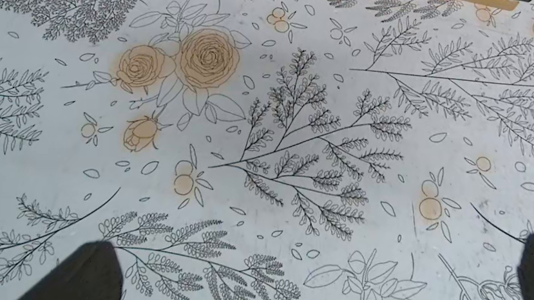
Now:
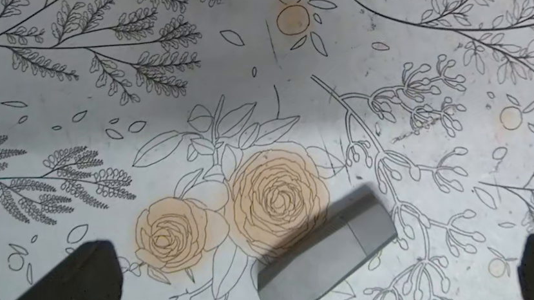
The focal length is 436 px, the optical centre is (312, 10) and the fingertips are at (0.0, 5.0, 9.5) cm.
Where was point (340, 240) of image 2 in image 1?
out of view
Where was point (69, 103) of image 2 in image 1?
[273, 221]
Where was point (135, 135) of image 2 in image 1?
[310, 260]
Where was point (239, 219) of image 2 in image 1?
out of view
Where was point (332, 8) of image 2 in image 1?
[457, 208]
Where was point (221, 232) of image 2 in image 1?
out of view
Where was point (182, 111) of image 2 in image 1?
[345, 252]
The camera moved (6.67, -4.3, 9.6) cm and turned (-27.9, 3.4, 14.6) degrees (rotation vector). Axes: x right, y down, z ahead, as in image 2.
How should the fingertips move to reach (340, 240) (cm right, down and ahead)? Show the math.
Match in image 1: out of view, so can't triangulate
Depth ≈ 15.9 cm
Right of the camera ≈ 1.0 cm
Down from the camera ≈ 7.9 cm
From the fingertips = (right, down, depth) - fingertips = (1.0, 7.9, 15.9) - (0.0, 5.0, 9.5) = (1.0, 2.9, 6.4) cm
If I closed now, would that point be between the fingertips? no
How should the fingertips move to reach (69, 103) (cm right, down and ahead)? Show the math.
Match in image 1: (273, 221)
Lens distortion: small
Without the rotation = (273, 221) rotated by (27.9, -3.4, -14.6) degrees = (275, 2)
Shift in x = 275 - 69 = 206 px
Pixels from centre = 275 - 312 = -37 px
Depth = (focal length · move right - pixels from centre · move ahead) / shift = (436 · 6.67 - (-37) · 9.6) / 206 = (2908.12 - (-355.2)) / 206 = 3263.32 / 206 = 15.8 cm
Right of the camera ≈ -8.8 cm
Down from the camera ≈ 3.2 cm
From the fingertips = (right, down, depth) - fingertips = (-8.8, 3.2, 15.8) - (0.0, 5.0, 9.5) = (-8.8, -1.8, 6.3) cm
If I closed now, would that point be between the fingertips? no
